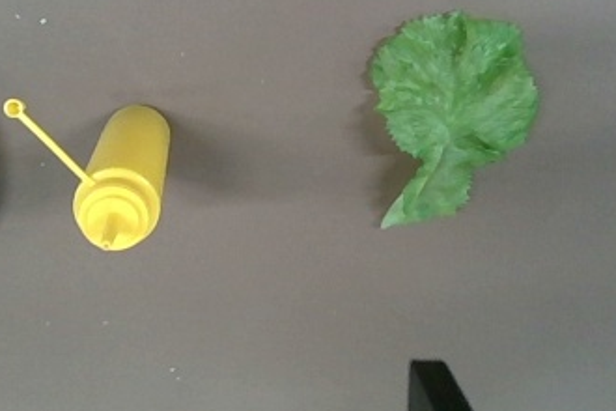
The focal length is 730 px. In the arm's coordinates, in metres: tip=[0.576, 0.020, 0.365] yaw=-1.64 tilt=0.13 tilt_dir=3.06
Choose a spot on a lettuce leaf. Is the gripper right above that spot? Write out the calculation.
Lettuce leaf: at (452, 81)
Spot straight below the gripper: (231, 74)
Error right in the picture ≈ 0.157 m
Error up in the picture ≈ -0.004 m
Picture right, in the arm's axes = (cos(yaw), sin(yaw)) = (cos(-1.64), sin(-1.64)) = (-0.069, -0.998)
Picture up, in the arm's axes = (-sin(yaw), cos(yaw)) = (0.998, -0.069)
Move = error right · picture right + error up · picture up = 0.157 · (-0.069, -0.998) + (-0.004) · (0.998, -0.069) = (-0.015, -0.156) m
Target = tip + move = (0.576, 0.020) + (-0.015, -0.156) = (0.561, -0.136) m
Length of the move = √((-0.015)² + (-0.156)²) = 0.157 m
Lined up (within 0.02 m)? 0.157 ≥ 0.02, so no
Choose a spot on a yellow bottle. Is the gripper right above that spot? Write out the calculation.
Yellow bottle: at (120, 193)
Spot straight below the gripper: (231, 74)
Error right in the picture ≈ -0.058 m
Error up in the picture ≈ -0.036 m
Picture right, in the arm's axes = (cos(yaw), sin(yaw)) = (cos(-1.64), sin(-1.64)) = (-0.069, -0.998)
Picture up, in the arm's axes = (-sin(yaw), cos(yaw)) = (0.998, -0.069)
Move = error right · picture right + error up · picture up = -0.058 · (-0.069, -0.998) + (-0.036) · (0.998, -0.069) = (-0.032, 0.060) m
Target = tip + move = (0.576, 0.020) + (-0.032, 0.060) = (0.544, 0.080) m
Length of the move = √((-0.032)² + 0.060²) = 0.068 m
Lined up (within 0.02 m)? 0.068 ≥ 0.02, so no
